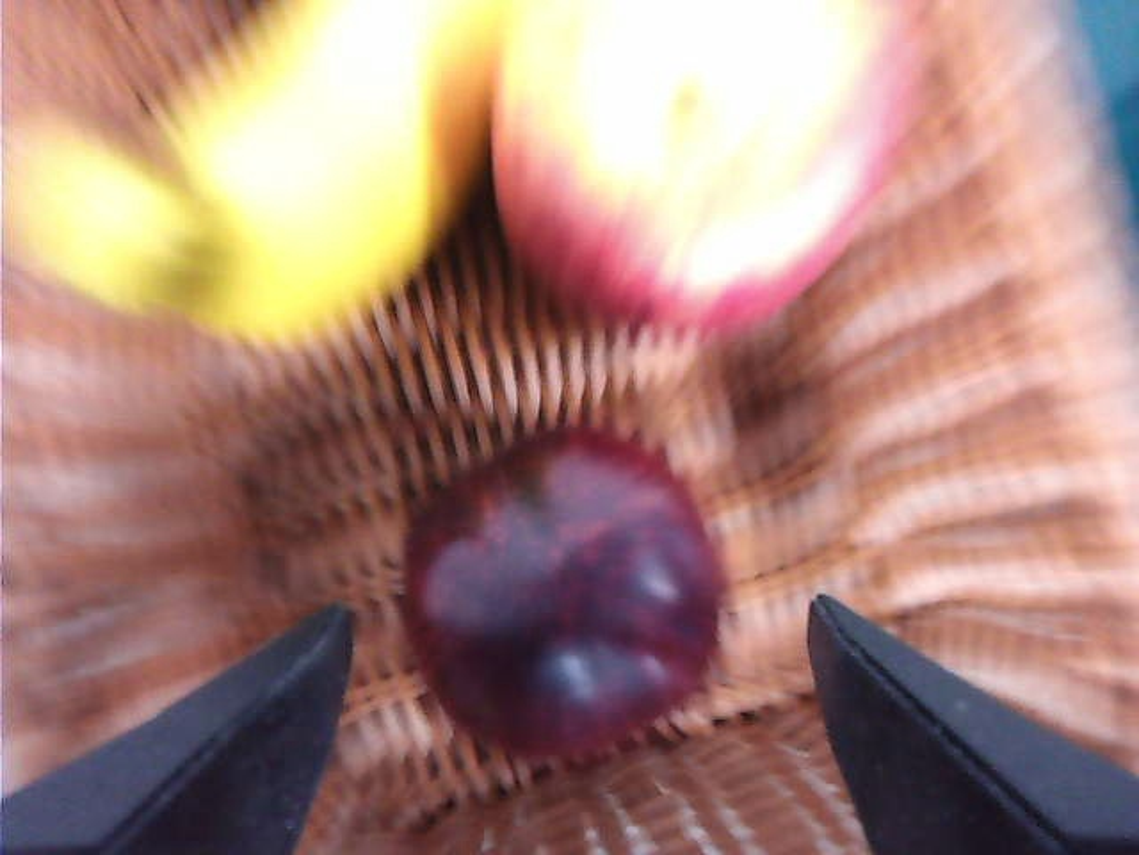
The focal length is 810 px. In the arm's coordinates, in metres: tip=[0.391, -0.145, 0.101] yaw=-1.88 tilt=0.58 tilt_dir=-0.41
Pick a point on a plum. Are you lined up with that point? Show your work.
Plum: at (563, 595)
Where the gripper would land: (586, 621)
Gap right in the image ≈ -0.004 m
Gap up in the image ≈ 0.004 m
Image right, in the arm's axes = (cos(yaw), sin(yaw)) = (cos(-1.88), sin(-1.88)) = (-0.304, -0.953)
Image up, in the arm's axes = (-sin(yaw), cos(yaw)) = (0.953, -0.304)
Move = gap right × image right + gap up × image up = -0.004 × (-0.304, -0.953) + 0.004 × (0.953, -0.304) = (0.005, 0.003) m
Target = tip + move = (0.391, -0.145) + (0.005, 0.003) = (0.396, -0.142) m
Distance to move = √(0.005² + 0.003²) = 0.006 m
Lined up (within 0.02 m)? 0.006 < 0.02, so yes
